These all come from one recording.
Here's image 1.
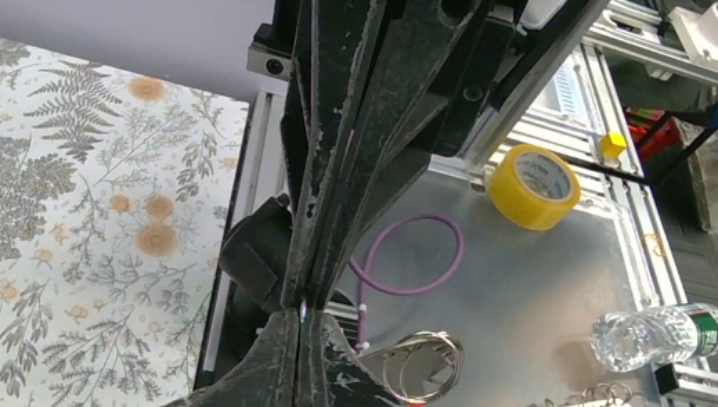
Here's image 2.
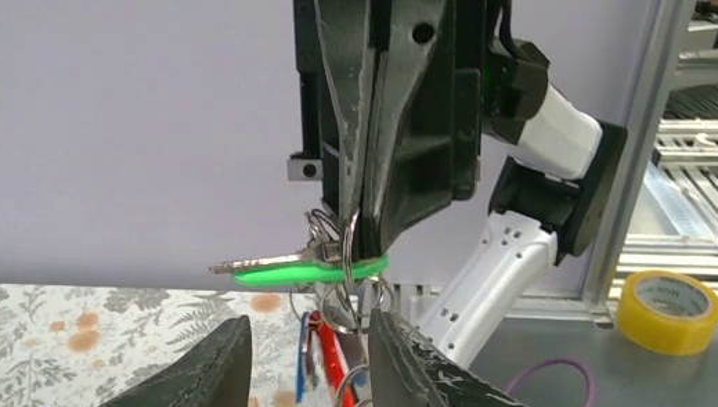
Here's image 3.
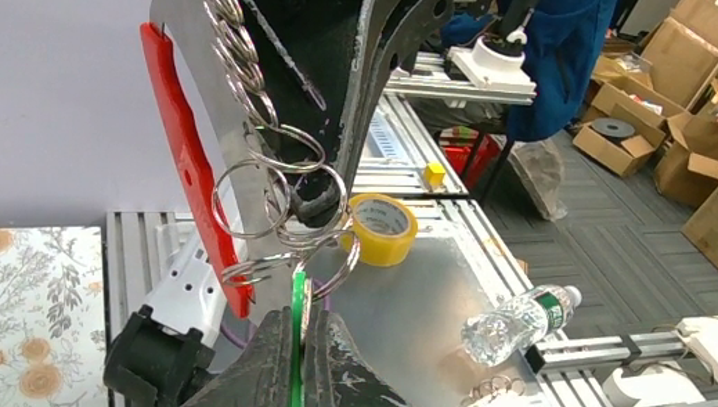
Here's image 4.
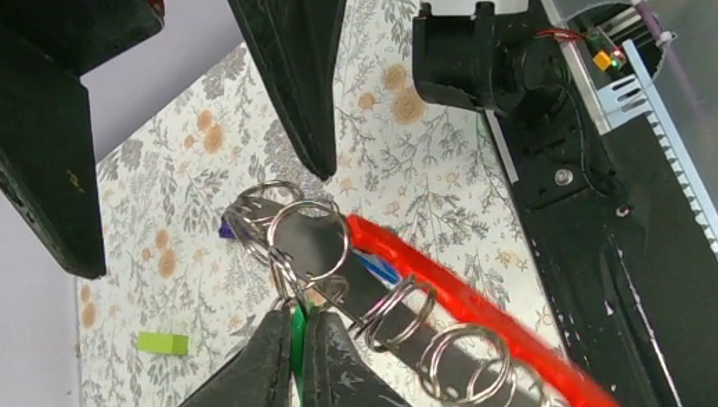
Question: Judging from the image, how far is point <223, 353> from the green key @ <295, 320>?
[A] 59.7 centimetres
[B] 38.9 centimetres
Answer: A

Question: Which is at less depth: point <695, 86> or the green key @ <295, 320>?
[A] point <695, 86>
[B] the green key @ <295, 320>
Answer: B

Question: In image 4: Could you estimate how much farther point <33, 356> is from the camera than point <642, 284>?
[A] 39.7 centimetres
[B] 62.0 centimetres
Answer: A

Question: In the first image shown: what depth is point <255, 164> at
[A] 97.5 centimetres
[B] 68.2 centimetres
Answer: B

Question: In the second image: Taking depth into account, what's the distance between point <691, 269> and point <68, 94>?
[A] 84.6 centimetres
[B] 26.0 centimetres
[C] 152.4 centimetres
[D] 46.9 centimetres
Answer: A

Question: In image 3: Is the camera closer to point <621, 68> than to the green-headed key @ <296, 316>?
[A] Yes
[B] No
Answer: B

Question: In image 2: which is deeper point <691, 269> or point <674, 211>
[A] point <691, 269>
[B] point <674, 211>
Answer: B

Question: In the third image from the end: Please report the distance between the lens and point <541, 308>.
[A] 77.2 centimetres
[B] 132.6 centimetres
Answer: A

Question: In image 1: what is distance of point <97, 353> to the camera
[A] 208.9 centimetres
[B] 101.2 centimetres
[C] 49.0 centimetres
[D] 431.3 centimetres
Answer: C

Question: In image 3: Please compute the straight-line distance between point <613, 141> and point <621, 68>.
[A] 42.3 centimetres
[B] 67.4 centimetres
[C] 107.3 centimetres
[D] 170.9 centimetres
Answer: B

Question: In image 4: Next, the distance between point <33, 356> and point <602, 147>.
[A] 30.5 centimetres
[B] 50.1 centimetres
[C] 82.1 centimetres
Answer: C

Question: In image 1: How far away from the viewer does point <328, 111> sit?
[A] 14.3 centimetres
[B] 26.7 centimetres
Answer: A

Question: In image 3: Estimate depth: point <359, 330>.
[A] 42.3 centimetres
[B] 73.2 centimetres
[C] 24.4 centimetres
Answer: B

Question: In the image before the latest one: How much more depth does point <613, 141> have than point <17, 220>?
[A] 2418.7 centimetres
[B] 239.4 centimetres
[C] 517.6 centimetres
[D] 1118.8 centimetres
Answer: B

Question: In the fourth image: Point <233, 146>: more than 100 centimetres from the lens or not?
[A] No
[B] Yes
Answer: A

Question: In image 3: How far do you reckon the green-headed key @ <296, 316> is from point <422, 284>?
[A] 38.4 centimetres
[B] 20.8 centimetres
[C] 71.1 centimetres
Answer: C

